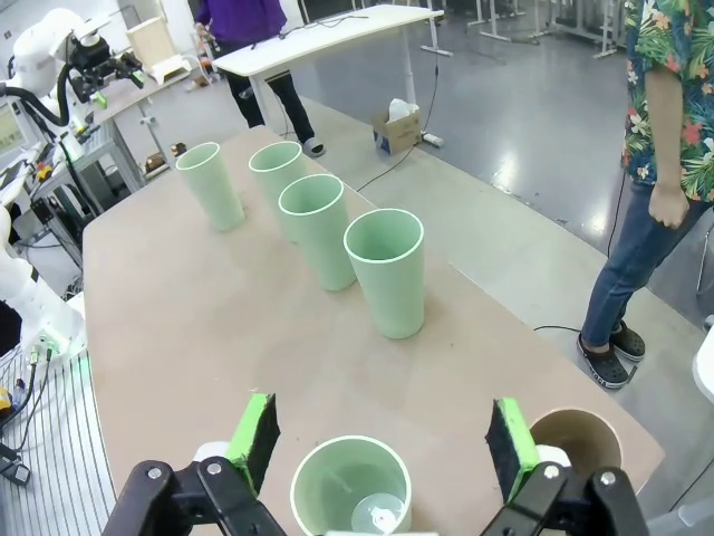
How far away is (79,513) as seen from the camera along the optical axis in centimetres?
54.0

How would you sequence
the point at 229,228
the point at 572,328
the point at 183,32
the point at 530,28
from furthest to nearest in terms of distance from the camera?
the point at 183,32 → the point at 530,28 → the point at 572,328 → the point at 229,228

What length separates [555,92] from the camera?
286.0 centimetres

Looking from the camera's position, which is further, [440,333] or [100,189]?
[100,189]

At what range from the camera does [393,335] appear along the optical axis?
1.695 feet

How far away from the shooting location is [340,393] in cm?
48.6

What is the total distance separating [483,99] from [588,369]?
2401 millimetres

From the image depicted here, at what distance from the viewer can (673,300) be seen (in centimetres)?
138.8

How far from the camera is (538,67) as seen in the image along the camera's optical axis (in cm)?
328.3

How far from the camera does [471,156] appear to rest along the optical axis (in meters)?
2.368

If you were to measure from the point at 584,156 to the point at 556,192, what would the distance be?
49.2 cm

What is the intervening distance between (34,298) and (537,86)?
3.681 meters

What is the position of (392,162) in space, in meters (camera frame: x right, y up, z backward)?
(0.219, 0.756, -2.468)

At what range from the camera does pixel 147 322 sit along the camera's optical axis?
638mm

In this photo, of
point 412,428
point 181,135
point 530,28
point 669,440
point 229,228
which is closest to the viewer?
point 412,428

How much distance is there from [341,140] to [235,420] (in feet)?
8.583

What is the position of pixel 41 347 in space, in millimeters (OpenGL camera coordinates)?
(-798, -169, -773)

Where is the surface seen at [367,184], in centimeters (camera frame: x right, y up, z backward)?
(5.8, 57.7, -235.5)

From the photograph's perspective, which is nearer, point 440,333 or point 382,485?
point 382,485

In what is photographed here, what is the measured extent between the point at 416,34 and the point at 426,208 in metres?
3.655

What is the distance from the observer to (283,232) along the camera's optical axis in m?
0.711

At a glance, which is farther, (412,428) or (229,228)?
(229,228)

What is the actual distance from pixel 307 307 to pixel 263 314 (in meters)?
0.070
